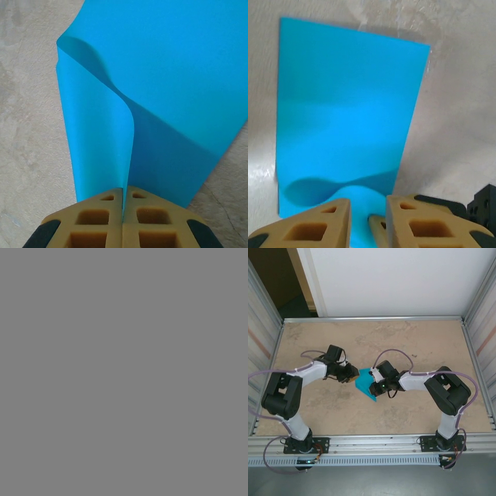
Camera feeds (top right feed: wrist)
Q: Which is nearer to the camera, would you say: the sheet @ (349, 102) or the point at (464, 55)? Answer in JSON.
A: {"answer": "sheet @ (349, 102)"}
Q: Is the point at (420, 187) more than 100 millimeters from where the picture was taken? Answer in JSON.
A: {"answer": true}
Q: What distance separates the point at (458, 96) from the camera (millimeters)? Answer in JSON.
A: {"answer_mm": 218}
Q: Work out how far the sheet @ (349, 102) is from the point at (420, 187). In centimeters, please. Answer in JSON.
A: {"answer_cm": 14.3}
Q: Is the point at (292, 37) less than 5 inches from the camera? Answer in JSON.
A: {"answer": true}
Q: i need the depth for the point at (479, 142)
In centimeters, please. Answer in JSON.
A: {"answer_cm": 30.4}
